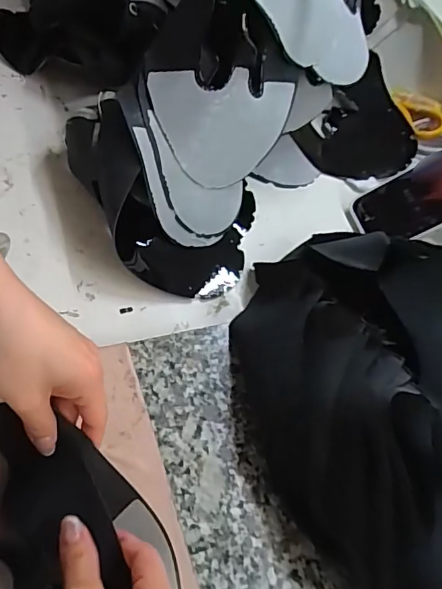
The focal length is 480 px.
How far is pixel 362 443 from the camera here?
0.375 m

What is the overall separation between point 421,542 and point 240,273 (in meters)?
0.286

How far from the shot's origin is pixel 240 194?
0.546 m

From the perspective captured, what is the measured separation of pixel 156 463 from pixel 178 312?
0.522 feet

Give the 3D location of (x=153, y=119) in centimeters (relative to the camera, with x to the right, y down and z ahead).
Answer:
(-7.2, -17.3, 46.7)

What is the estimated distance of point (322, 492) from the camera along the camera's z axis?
38.6 cm

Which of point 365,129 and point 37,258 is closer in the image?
point 37,258

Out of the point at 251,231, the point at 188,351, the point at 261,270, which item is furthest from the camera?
the point at 251,231

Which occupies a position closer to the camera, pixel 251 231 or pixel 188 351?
pixel 188 351

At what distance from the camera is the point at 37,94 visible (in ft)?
1.937

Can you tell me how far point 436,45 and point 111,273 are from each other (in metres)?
0.630

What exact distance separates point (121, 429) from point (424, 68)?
2.450 ft

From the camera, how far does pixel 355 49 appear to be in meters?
0.590

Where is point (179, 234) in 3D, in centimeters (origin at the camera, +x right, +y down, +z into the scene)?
(-5.2, -6.4, 51.3)

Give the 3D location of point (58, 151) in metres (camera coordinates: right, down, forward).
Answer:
(-0.200, -0.172, 0.545)

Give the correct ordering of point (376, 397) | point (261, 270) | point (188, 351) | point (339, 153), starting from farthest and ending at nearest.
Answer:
point (339, 153)
point (261, 270)
point (188, 351)
point (376, 397)

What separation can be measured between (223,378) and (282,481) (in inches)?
3.72

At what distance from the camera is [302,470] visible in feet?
1.307

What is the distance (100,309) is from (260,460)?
0.200m

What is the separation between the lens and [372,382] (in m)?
0.385

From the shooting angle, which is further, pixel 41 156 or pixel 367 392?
pixel 41 156

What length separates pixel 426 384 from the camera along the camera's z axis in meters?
0.404

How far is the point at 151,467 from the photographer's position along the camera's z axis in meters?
0.380
